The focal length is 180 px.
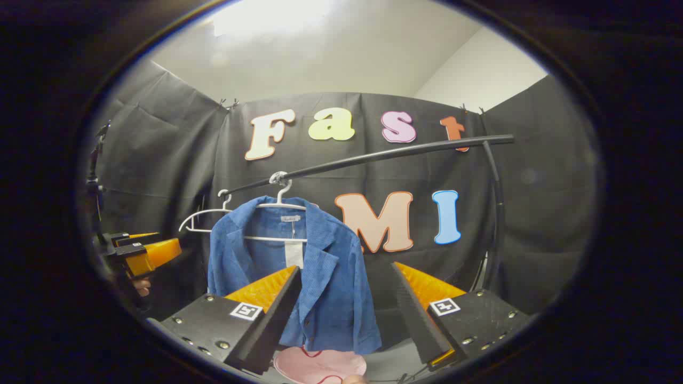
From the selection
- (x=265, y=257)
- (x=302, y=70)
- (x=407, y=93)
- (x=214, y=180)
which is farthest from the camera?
(x=407, y=93)

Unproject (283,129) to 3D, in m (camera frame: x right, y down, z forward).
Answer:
(-0.309, -0.395, 0.800)

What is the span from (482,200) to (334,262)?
0.896m

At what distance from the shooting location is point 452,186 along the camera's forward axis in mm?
743

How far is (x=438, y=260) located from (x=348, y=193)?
56.9cm

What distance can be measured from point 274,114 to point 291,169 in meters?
0.427

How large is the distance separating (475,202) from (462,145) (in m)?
0.741

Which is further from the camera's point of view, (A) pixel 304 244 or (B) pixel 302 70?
(B) pixel 302 70

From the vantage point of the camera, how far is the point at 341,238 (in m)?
0.400

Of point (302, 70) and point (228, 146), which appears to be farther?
point (302, 70)

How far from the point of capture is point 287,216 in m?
0.416

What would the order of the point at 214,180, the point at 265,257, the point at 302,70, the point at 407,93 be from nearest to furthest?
the point at 265,257 < the point at 214,180 < the point at 302,70 < the point at 407,93

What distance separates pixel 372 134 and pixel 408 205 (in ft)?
1.415

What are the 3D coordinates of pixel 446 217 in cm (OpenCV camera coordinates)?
(50.8, 11.9, 71.5)

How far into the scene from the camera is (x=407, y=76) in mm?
1445

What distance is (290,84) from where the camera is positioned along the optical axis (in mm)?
1530

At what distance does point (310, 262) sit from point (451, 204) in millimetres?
725

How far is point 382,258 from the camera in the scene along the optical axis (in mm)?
683

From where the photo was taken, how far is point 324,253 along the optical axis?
0.358 metres

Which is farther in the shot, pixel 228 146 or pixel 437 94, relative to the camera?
pixel 437 94

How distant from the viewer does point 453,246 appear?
689mm

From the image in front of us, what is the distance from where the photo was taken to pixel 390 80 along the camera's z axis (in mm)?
1568

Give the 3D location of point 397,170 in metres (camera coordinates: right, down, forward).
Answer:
(0.258, -0.136, 0.756)
